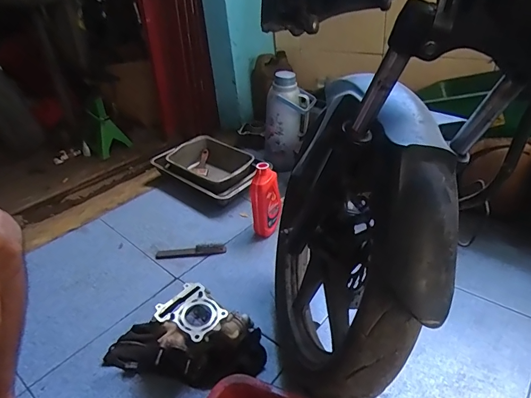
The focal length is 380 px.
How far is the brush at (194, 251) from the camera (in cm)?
111.7
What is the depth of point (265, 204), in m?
1.11
